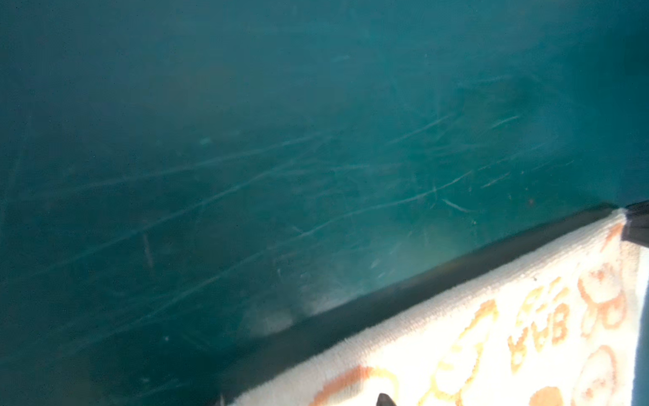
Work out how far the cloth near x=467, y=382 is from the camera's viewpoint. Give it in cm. 12.7 cm
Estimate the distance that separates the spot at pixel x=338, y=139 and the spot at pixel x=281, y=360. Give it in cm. 7.7 cm
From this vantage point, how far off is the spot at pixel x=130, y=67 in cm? 7.5 cm
